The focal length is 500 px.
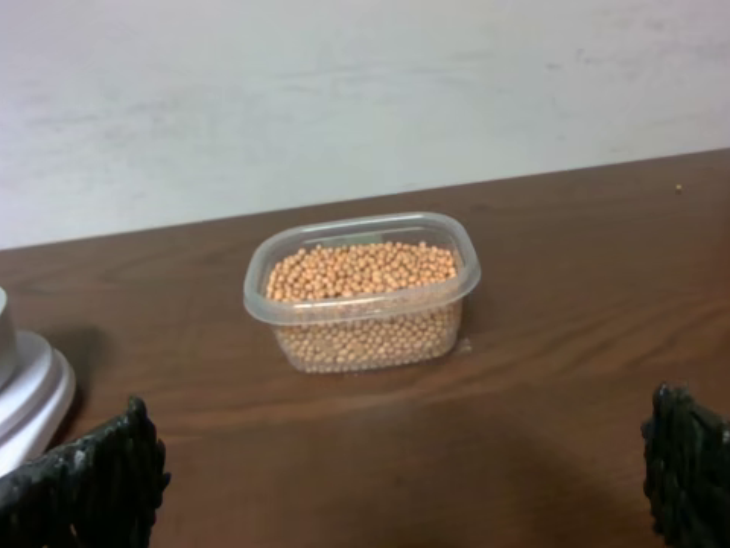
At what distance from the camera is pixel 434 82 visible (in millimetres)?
561

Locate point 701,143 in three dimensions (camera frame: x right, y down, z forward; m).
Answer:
(0.450, -0.174, 0.628)

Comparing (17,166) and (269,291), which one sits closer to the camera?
(269,291)

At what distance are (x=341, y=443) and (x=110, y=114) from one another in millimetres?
454

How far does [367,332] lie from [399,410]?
54 millimetres

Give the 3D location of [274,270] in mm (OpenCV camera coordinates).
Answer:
(-65, -3, 363)

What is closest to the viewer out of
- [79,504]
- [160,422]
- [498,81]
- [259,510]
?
[79,504]

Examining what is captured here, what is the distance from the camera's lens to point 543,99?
22.86 inches

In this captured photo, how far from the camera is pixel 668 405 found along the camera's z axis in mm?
89

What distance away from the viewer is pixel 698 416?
8.1cm

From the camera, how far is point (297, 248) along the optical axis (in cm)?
38.9

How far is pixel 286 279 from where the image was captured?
1.166 feet

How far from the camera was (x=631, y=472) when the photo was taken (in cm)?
25.8

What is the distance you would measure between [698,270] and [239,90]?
0.489 metres

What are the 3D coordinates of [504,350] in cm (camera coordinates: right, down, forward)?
(10.1, 5.6, 35.3)

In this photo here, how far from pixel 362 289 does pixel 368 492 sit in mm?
131

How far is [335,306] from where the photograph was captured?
306 mm

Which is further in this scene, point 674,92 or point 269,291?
point 674,92

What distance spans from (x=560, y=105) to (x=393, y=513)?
20.32 inches

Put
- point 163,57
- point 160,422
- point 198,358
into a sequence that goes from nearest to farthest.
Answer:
point 160,422, point 198,358, point 163,57

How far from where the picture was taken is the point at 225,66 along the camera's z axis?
0.535 meters

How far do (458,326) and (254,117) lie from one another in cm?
36.0
